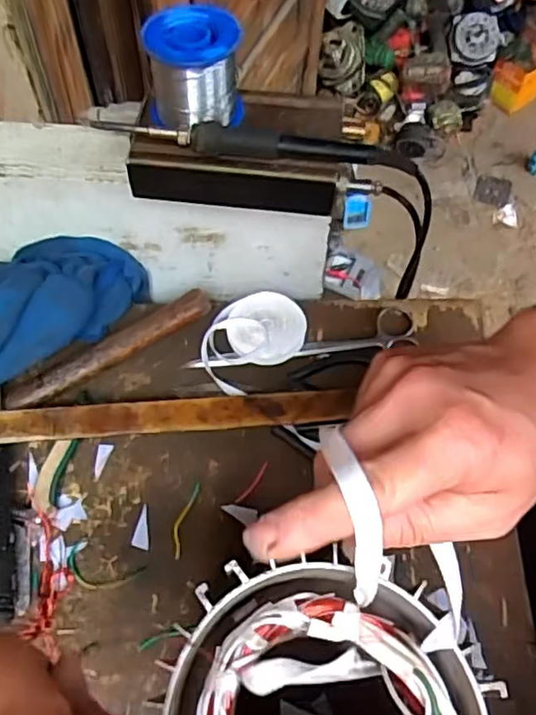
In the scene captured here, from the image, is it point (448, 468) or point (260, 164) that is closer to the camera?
point (448, 468)

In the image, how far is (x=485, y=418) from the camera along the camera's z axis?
240mm

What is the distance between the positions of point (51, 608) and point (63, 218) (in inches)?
11.33

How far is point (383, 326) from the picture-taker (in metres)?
0.542

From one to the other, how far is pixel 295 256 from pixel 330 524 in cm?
34.9

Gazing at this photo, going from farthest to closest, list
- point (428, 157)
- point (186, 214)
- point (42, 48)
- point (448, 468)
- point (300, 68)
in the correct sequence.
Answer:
point (428, 157) > point (300, 68) > point (42, 48) > point (186, 214) > point (448, 468)

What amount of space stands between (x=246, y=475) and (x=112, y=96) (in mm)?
554

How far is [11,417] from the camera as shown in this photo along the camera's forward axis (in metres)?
0.451

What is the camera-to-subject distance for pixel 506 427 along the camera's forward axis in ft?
0.802

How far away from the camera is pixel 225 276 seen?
0.564 m

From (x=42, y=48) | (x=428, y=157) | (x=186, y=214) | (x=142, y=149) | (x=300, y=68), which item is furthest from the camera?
(x=428, y=157)

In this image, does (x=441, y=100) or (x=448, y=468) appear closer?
(x=448, y=468)

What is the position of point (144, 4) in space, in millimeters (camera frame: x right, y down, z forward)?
(-142, -407, 717)

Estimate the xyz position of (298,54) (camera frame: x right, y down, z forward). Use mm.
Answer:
(56, -549, 1142)

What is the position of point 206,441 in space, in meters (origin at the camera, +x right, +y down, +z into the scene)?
(-0.047, 0.064, 0.493)

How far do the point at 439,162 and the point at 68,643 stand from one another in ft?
4.561

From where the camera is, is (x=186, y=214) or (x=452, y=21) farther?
(x=452, y=21)

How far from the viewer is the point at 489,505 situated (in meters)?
0.254

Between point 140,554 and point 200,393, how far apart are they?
0.424ft

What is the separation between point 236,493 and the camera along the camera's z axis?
0.480m

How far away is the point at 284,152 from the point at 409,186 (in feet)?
3.582

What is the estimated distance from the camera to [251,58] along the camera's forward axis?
0.980 m

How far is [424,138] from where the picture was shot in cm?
146.0
